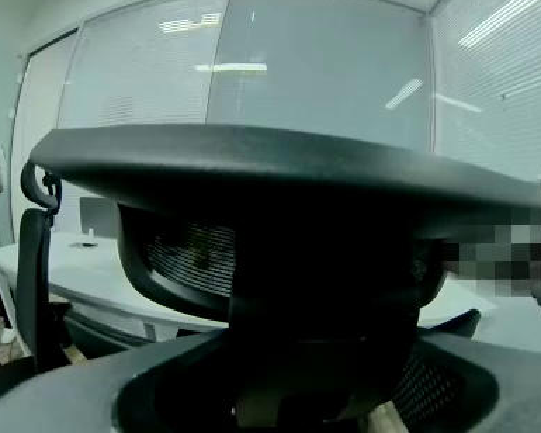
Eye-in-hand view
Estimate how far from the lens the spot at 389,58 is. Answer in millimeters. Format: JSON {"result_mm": 943}
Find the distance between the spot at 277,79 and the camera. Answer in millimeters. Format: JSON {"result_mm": 1035}
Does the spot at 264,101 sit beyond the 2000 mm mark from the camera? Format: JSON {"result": false}
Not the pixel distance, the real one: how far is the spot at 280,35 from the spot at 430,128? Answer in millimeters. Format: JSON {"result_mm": 1006}
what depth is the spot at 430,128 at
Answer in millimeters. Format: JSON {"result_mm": 957}
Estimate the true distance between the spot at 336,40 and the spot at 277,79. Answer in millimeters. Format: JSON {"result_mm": 422}
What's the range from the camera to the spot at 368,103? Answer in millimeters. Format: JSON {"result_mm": 991}
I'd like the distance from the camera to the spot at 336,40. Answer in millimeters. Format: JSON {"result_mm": 971}
